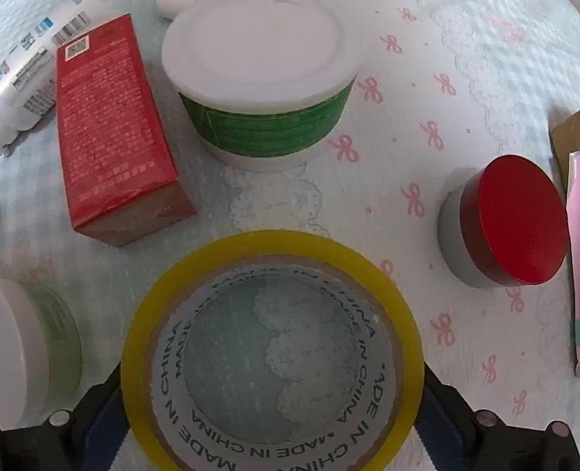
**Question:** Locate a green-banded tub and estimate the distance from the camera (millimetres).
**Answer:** (x=265, y=79), 77mm

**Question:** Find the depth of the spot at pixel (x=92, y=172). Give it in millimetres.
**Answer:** 84mm

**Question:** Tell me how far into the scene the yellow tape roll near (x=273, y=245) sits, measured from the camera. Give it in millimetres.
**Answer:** 90mm

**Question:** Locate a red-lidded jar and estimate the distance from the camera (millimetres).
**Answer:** (x=508, y=223), 94mm

